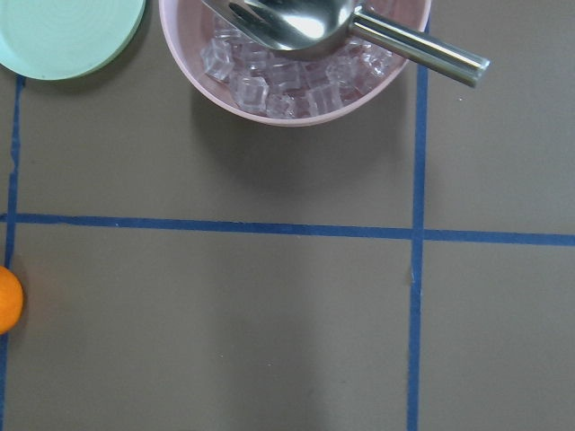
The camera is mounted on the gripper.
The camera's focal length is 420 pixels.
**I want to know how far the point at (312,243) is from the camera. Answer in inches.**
The point at (312,243) sits about 15.5 inches away.

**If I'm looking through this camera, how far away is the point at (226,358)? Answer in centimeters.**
I'd say 39.8 centimeters.

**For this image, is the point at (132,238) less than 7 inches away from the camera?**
no

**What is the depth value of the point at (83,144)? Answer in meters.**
Roughly 0.418 meters.

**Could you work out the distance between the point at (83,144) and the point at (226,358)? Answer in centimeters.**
Straight line: 25.7 centimeters.

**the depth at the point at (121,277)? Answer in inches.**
Looks like 16.1 inches.

